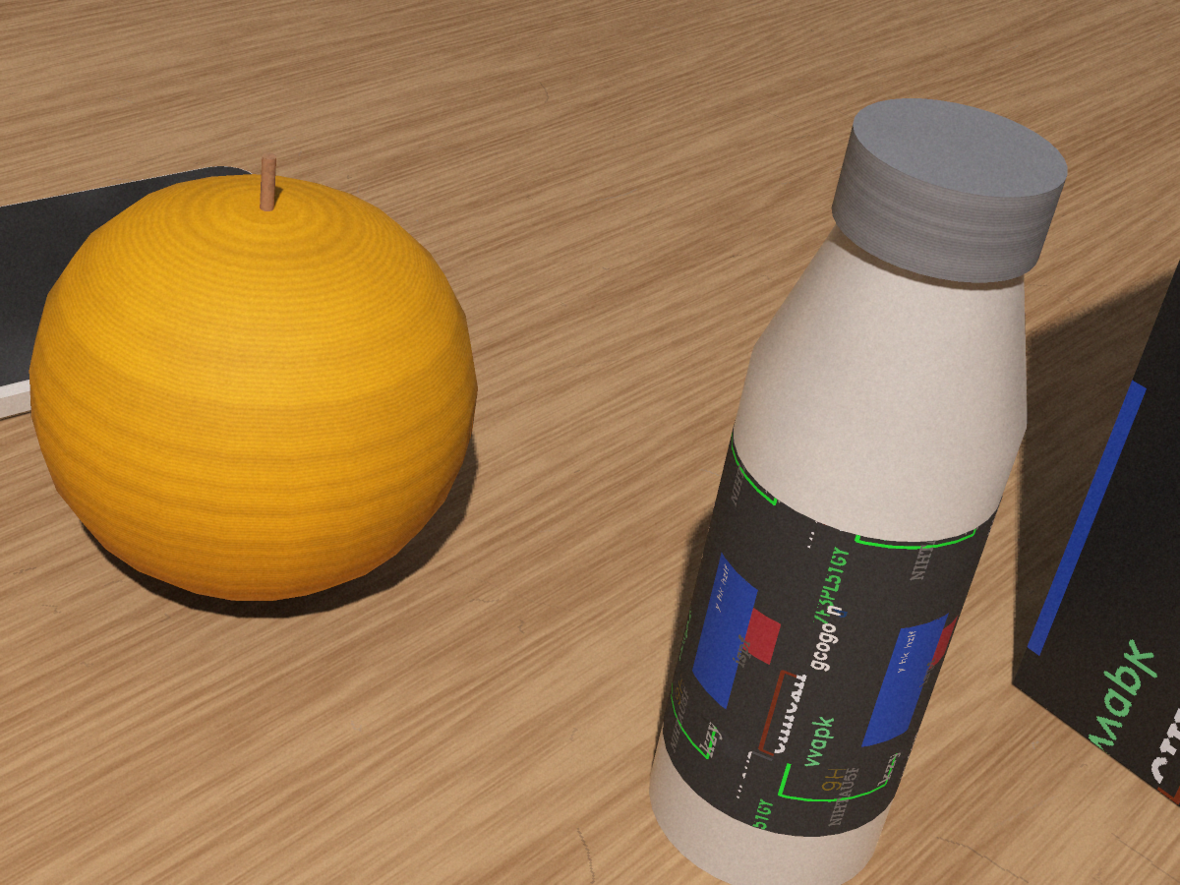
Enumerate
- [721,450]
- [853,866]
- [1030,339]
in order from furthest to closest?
[1030,339]
[721,450]
[853,866]

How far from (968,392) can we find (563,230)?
0.251m

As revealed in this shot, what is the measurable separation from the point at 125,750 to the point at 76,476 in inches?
1.91

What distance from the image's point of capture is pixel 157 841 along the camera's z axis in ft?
0.931

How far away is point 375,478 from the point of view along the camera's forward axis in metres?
0.300

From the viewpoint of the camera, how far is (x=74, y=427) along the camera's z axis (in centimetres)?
29.6

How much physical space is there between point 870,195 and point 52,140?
1.024 ft

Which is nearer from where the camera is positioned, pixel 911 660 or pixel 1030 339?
pixel 911 660

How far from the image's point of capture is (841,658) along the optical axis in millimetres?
263

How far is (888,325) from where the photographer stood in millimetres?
237

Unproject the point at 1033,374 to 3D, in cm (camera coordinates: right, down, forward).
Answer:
(11.7, -1.8, 45.2)

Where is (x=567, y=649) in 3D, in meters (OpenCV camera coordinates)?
(-0.004, 0.041, 0.337)

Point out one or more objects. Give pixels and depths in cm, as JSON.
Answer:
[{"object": "bottle", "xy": [856, 499], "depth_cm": 24.6}]

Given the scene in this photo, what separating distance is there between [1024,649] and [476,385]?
128mm

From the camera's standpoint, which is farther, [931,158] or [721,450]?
[721,450]

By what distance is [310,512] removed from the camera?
0.974ft

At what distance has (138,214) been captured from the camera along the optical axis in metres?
0.308

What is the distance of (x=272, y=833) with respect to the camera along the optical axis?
11.37 inches
